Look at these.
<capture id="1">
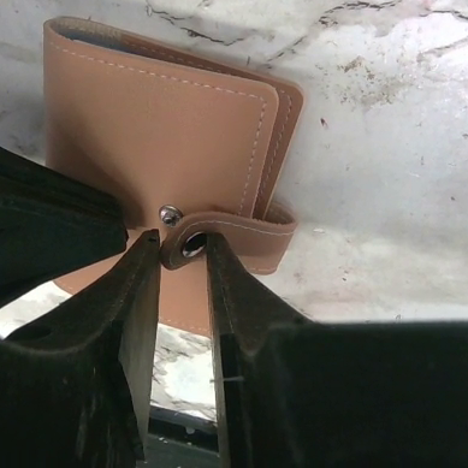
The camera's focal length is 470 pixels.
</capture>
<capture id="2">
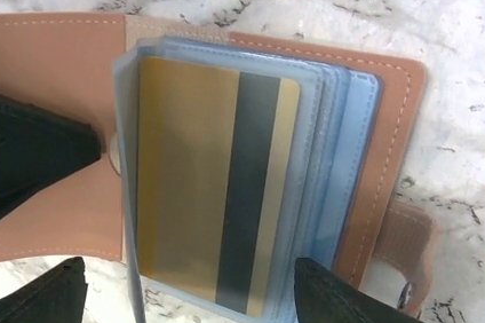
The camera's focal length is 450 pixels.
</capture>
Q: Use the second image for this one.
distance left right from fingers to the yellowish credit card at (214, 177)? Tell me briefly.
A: 1cm to the right, approximately.
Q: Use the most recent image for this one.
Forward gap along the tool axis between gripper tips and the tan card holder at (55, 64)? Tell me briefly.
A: Roughly 6cm.
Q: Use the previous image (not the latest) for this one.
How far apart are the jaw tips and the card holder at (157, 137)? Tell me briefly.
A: approx 4cm
